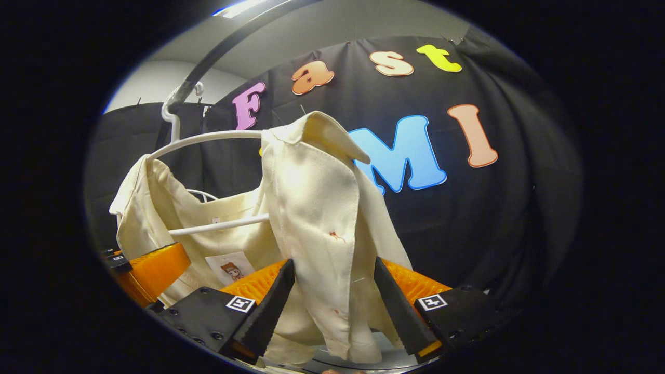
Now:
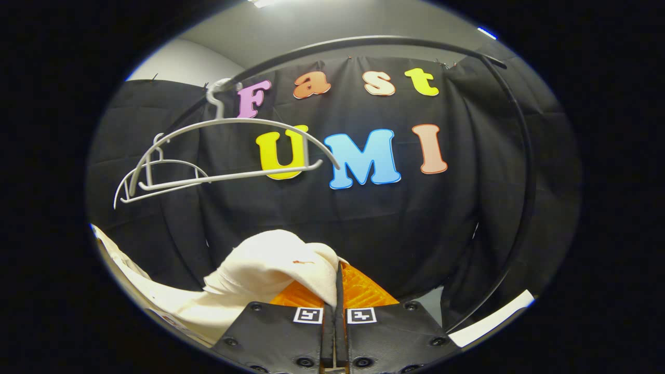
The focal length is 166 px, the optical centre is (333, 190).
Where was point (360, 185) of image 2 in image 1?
[394, 194]
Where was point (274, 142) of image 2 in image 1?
hidden
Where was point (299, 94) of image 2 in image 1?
[299, 89]
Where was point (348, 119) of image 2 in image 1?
[366, 109]
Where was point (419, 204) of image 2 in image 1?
[470, 210]
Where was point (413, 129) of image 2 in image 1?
[449, 111]
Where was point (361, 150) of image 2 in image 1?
[390, 147]
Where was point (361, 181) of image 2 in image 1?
[396, 187]
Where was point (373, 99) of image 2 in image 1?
[391, 81]
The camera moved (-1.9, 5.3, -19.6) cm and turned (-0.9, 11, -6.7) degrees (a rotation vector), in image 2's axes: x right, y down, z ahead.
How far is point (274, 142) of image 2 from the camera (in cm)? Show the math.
In image 1: hidden, so can't triangulate
Depth ≈ 84.0 cm
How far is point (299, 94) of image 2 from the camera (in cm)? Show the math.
In image 1: (299, 89)
Lens distortion: too large to triangulate
Depth ≈ 81.0 cm
